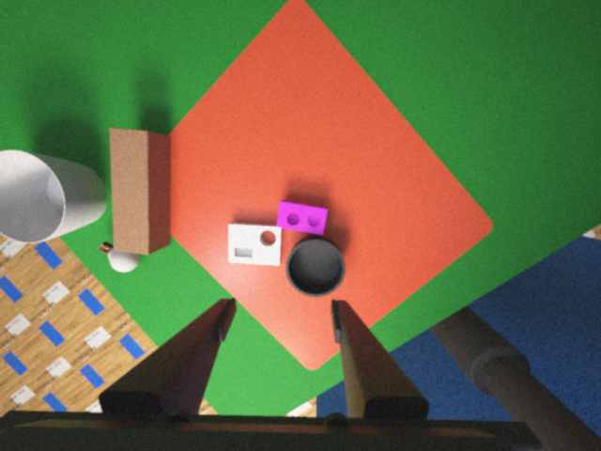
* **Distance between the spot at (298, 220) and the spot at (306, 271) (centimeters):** 8.3
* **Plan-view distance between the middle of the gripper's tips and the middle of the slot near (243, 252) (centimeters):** 10.8
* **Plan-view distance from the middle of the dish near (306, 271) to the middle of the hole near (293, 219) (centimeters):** 7.7
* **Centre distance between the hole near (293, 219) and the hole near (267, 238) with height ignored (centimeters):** 5.0
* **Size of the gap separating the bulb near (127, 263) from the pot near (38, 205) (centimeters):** 3.5
